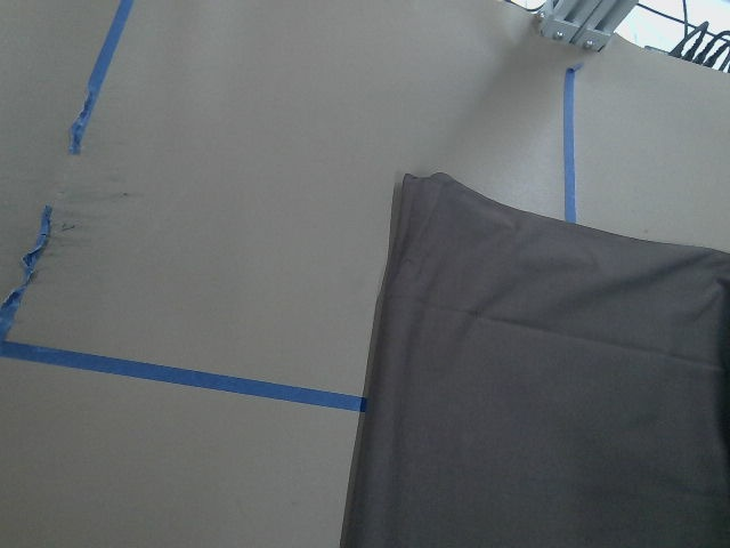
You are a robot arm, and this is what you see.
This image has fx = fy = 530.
Prompt: Let me know the depth of the spot at pixel (397, 247). A rough figure will do. Tell me briefly.
Response: Around 41 cm.

Prompt: From the spot at pixel (624, 338), how far is the spot at pixel (560, 185)? A rough figure will do. Tell me briefly.
Response: About 14 cm, straight-line.

Prompt: How far back from the lens is the spot at pixel (212, 86)? A rough figure will do. Tell me briefly.
Response: I'd estimate 43 cm.

Prompt: More than 20 cm between the camera and the spot at pixel (560, 185)? Answer yes or no.
Response: yes

Prompt: How far into the scene is the spot at pixel (329, 64), counting from the camera? A rough figure will do. Tell me briefly.
Response: The camera is 46 cm from the spot at pixel (329, 64).

